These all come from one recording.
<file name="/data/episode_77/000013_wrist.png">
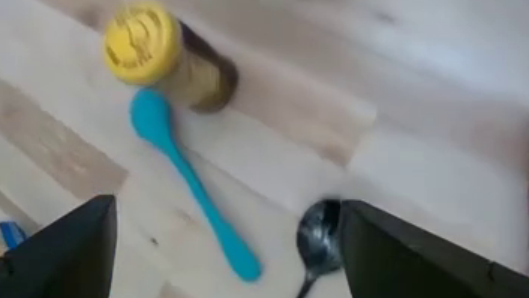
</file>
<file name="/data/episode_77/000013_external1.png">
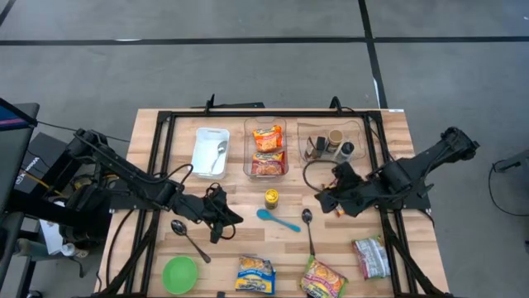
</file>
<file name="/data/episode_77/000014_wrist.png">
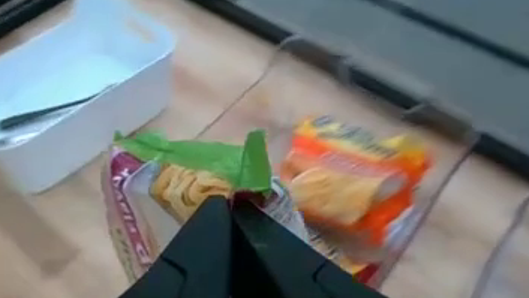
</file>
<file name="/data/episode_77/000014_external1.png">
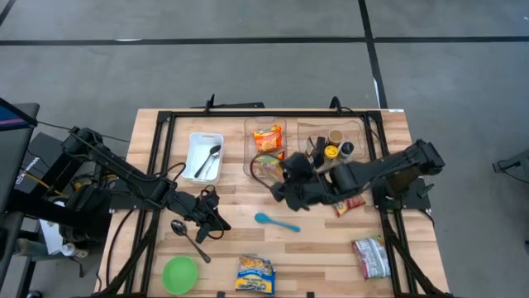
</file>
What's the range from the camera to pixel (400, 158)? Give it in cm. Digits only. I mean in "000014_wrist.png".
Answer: 42.5
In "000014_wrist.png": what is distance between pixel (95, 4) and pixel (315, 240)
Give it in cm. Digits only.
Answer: 33.1
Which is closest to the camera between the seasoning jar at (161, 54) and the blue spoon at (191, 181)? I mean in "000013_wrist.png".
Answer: seasoning jar
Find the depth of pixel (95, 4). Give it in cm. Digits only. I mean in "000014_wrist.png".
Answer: 50.0
